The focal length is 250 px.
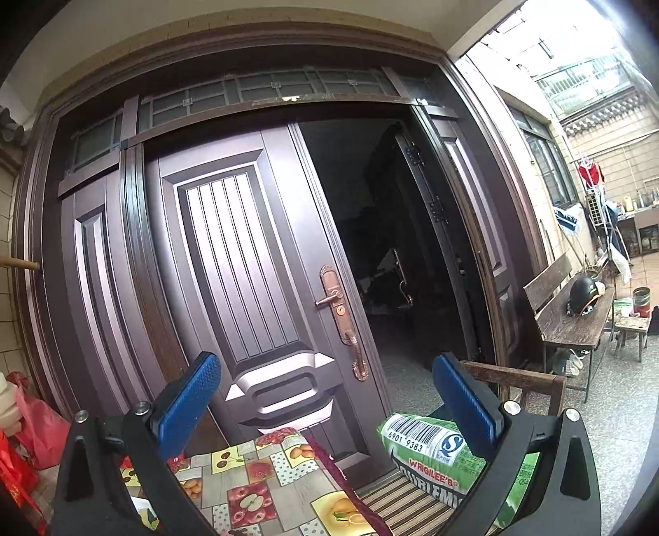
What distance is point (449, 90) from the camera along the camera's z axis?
56.99 inches

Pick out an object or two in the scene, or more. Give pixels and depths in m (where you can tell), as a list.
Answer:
- bench (573,322)
- wooden chair (515,384): 0.437 m
- pillow (437,458): 0.467 m

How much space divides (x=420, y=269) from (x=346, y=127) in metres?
1.16

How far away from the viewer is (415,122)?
1.29m

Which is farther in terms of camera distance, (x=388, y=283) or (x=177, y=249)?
(x=388, y=283)

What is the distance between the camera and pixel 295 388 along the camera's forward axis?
103.6 centimetres

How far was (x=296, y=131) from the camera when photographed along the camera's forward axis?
1136 mm

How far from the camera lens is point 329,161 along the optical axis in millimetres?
1745

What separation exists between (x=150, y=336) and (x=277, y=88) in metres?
1.41

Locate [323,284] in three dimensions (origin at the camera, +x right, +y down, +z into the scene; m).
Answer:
(-0.016, 0.025, 1.114)

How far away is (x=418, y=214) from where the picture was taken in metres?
1.63

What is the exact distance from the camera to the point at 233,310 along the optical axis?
1.00 m

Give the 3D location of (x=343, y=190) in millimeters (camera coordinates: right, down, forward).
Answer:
(154, -805, 2209)

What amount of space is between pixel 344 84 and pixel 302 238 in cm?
110.8

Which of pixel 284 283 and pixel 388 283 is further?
pixel 388 283

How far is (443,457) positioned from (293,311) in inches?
31.68

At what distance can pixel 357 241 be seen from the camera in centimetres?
237.3

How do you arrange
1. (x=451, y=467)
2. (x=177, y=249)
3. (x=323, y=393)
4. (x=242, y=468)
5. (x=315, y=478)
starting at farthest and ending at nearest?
1. (x=323, y=393)
2. (x=177, y=249)
3. (x=242, y=468)
4. (x=315, y=478)
5. (x=451, y=467)
